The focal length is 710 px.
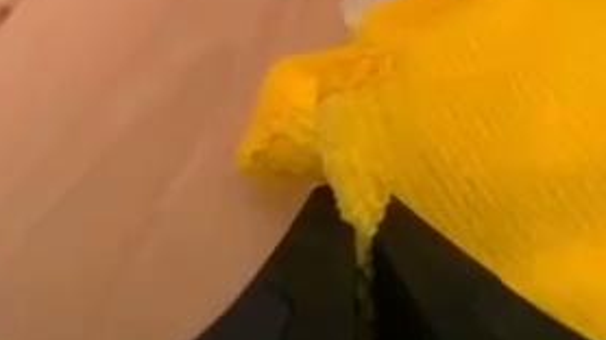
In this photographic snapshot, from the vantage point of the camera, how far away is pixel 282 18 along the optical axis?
13.2 centimetres

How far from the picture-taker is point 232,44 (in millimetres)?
130

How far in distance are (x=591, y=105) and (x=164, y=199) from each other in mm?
71

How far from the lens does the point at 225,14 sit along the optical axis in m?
0.133

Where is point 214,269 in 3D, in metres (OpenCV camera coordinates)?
(-0.014, 0.016, 0.115)

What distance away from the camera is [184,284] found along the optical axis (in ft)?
0.376

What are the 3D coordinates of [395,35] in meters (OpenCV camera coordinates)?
(0.016, -0.023, 0.120)

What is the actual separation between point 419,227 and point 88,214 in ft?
0.190

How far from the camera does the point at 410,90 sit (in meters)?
0.113

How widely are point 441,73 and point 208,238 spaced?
47 mm

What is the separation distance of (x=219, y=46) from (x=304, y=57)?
0.061 feet

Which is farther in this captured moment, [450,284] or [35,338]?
[35,338]

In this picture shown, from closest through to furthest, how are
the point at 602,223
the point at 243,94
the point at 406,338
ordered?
the point at 406,338 < the point at 602,223 < the point at 243,94

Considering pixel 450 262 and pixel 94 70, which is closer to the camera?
pixel 450 262

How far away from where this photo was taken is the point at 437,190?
107mm

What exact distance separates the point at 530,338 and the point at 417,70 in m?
0.058

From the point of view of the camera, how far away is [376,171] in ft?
0.347

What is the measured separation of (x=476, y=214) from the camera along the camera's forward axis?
10.7 cm

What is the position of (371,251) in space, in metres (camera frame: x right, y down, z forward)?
(0.008, 0.010, 0.088)

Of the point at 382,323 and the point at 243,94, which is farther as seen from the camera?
the point at 243,94

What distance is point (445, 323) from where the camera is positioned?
0.068m

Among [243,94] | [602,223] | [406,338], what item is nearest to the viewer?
[406,338]

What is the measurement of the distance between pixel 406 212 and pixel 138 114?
54 mm
